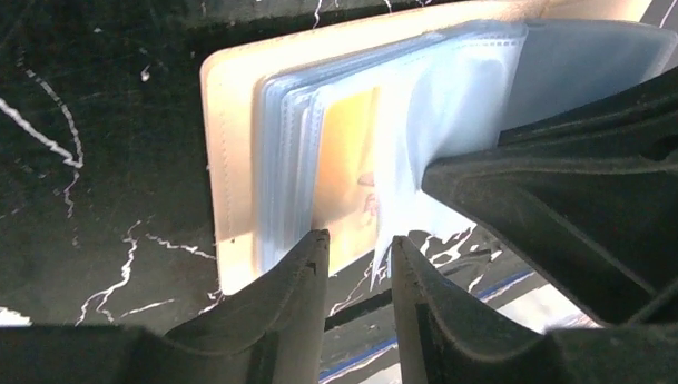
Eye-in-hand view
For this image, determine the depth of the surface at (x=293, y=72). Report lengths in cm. Around 11.5 cm.
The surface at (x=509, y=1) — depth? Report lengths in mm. I'd estimate 133 mm.
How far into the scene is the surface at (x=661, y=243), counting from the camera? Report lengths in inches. Somewhere near 4.8 in.
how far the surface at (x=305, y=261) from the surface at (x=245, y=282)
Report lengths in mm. Roughly 68 mm in a straight line.
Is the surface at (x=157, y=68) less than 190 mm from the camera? Yes.
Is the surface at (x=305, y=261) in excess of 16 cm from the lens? No.
